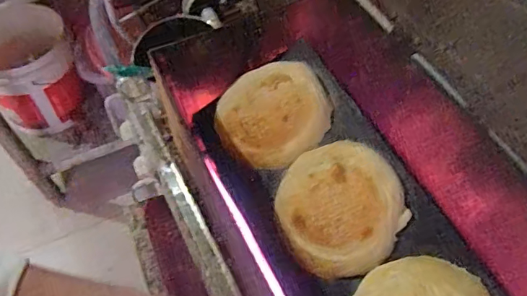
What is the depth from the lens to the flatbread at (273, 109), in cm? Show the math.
Edge pixels: (215, 114), (332, 114)
Real size parallel to the image plane ≈ 14.7 cm
Size in the image = 332 - 215 = 117 px
Focal length ≈ 480 px
Distance from the camera = focal length · real size / size in the image = 480 · 14.7 / 117 = 60.3 cm
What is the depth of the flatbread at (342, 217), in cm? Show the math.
Edge pixels: (342, 140), (342, 278)
Real size parallel to the image plane ≈ 15.0 cm
Size in the image = 278 - 140 = 138 px
Distance from the camera = focal length · real size / size in the image = 480 · 15.0 / 138 = 52.2 cm
